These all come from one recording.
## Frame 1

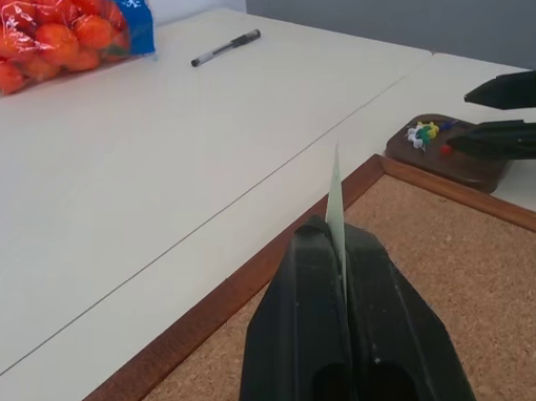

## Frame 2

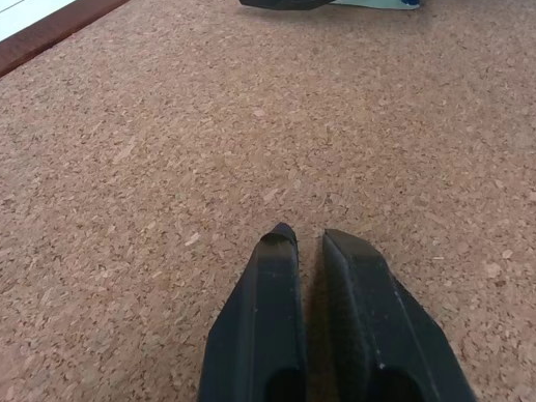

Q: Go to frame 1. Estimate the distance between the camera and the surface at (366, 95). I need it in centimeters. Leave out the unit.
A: 42.2
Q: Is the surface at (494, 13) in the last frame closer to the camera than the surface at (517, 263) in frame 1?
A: Yes.
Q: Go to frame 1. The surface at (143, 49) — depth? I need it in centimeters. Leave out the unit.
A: 53.2
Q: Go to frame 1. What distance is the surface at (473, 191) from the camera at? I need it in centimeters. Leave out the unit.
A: 26.4
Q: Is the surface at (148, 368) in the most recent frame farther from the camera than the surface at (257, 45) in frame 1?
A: No.
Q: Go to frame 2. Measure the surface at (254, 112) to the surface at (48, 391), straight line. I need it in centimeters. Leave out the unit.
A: 9.8
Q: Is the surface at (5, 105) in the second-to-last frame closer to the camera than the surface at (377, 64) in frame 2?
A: No.
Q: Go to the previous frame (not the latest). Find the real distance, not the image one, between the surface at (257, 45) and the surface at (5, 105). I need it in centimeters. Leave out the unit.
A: 30.6
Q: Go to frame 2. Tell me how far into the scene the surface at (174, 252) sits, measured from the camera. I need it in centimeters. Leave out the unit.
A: 10.6
